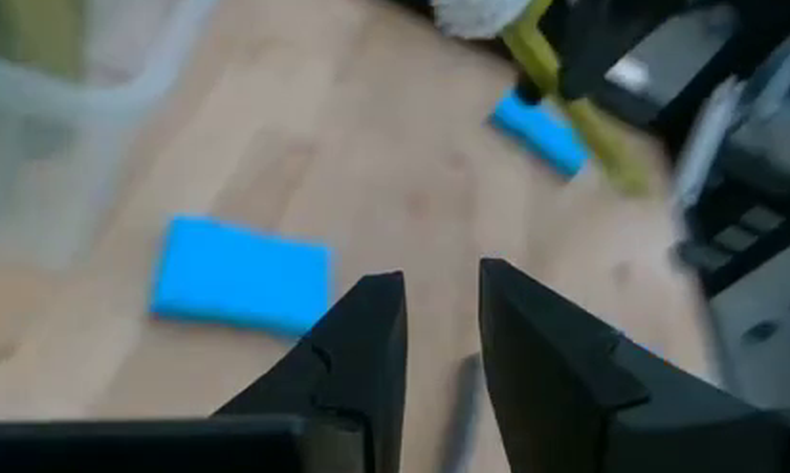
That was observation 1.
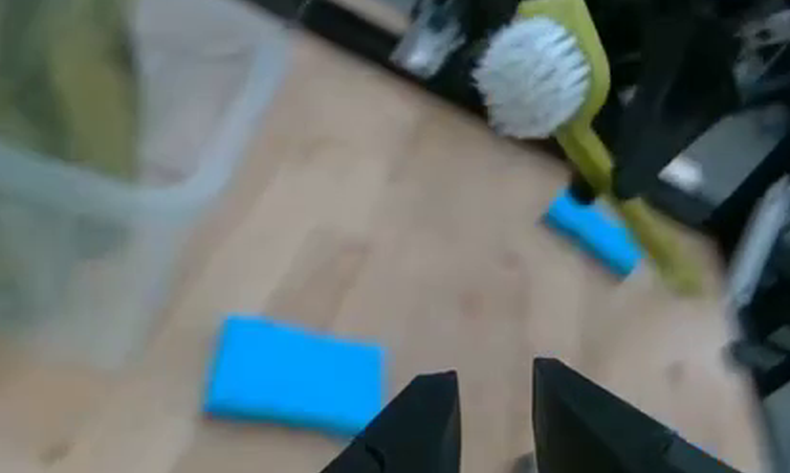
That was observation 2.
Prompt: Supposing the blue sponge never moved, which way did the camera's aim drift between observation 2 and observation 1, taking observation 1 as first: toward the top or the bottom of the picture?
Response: the top

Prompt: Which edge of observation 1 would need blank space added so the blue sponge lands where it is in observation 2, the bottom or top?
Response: top

